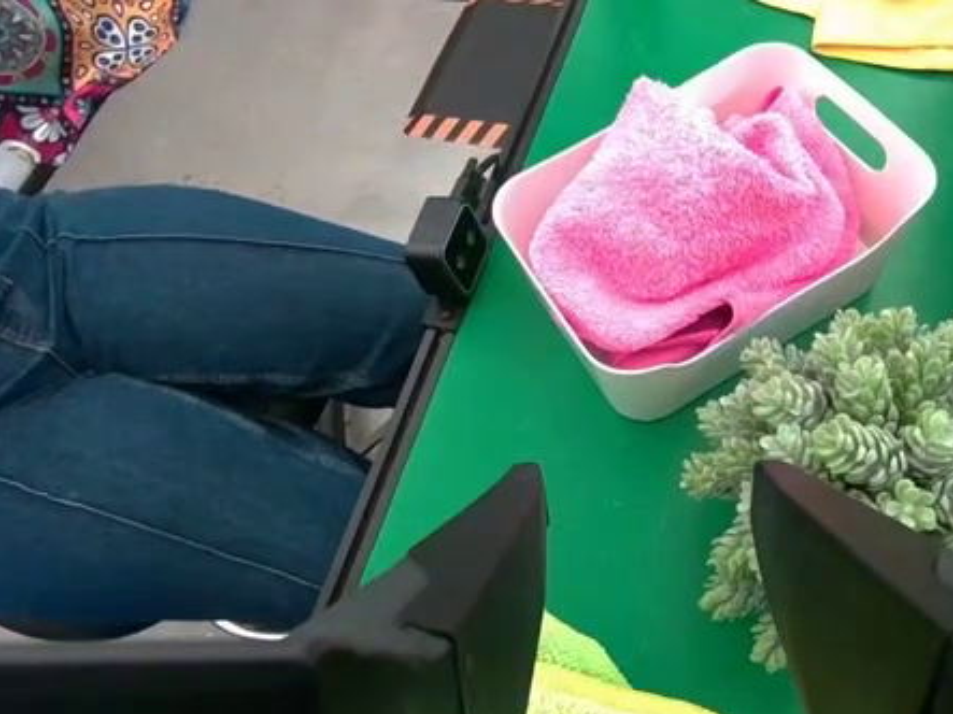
Prompt: With the gripper at the image centre, which of its sides is more likely to bump the spiky grey-green ball at x=904, y=454, right or left?
Response: right

Prompt: From the camera's point of view, which way should the gripper move to reach the spiky grey-green ball at x=904, y=454, left or right?
Response: right

